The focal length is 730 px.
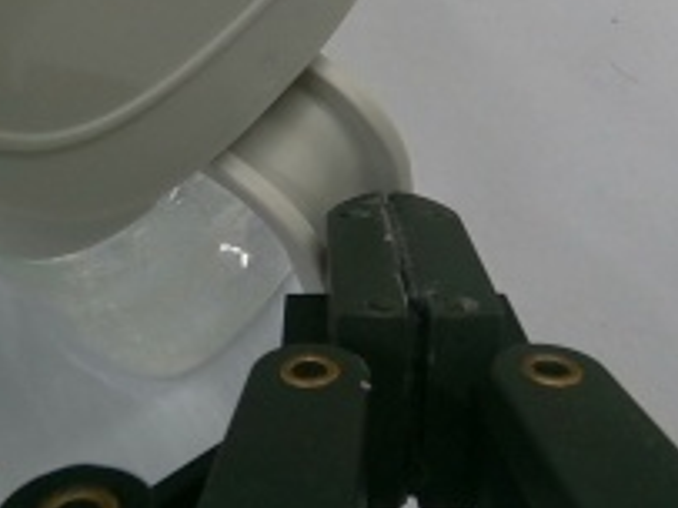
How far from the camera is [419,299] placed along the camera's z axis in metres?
0.08

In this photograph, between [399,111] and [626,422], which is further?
[399,111]

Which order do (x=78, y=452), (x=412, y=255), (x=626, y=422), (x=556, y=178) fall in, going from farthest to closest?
(x=556, y=178) → (x=78, y=452) → (x=412, y=255) → (x=626, y=422)

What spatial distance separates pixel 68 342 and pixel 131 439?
0.03 meters

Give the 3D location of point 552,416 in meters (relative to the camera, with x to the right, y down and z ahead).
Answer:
(0.019, 0.015, 0.067)

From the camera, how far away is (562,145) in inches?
7.62

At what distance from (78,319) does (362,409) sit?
134 mm

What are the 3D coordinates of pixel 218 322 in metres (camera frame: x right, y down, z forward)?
(-0.030, 0.017, 0.179)

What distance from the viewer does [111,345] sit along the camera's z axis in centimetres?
17.9

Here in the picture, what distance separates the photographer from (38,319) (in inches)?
7.26

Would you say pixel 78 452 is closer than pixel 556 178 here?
Yes

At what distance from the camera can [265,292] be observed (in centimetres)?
18.2

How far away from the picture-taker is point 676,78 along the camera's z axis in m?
0.20

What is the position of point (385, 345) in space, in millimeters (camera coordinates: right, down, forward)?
(5, 10, 78)

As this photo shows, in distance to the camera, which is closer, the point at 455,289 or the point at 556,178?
the point at 455,289

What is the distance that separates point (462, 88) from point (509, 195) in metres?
0.04

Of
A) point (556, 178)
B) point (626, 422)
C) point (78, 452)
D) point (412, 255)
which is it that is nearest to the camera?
point (626, 422)

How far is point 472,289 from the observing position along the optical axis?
0.08m

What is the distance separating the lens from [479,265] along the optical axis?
86 millimetres

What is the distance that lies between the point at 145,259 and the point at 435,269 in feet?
0.40

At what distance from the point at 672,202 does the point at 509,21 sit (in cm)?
7.3

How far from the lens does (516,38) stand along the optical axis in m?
0.21

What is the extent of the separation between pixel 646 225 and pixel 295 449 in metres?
0.14
